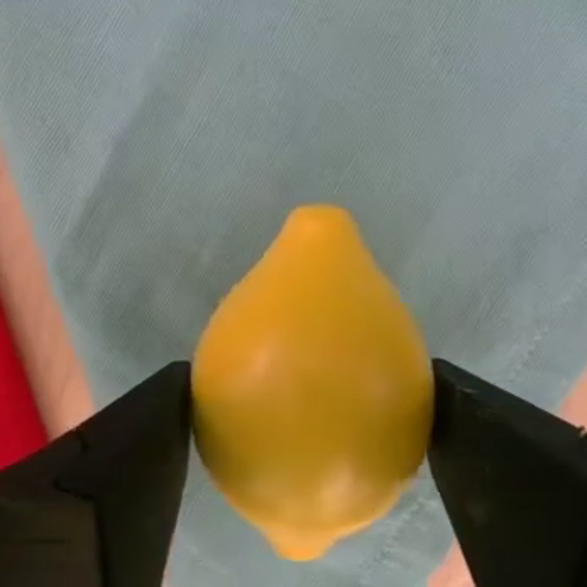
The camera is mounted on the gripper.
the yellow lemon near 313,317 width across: 0.04 m.
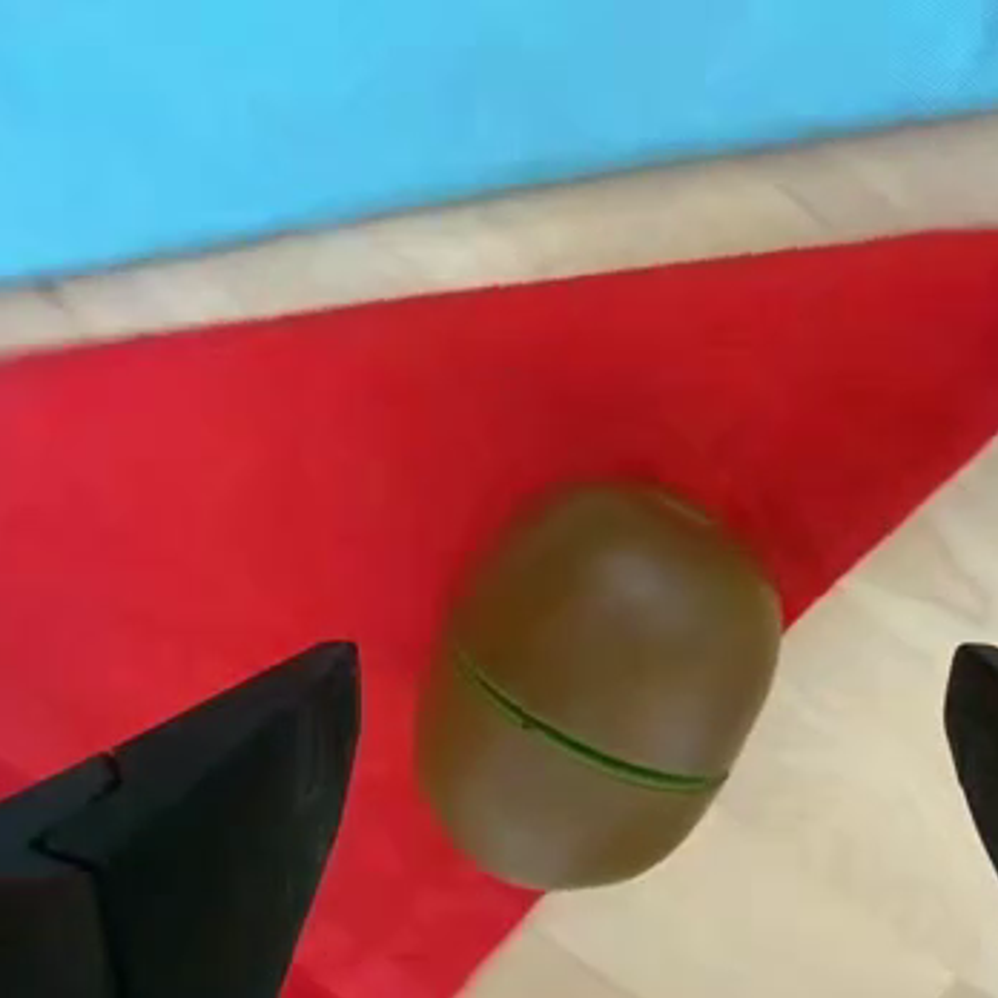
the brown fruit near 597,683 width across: 0.05 m.
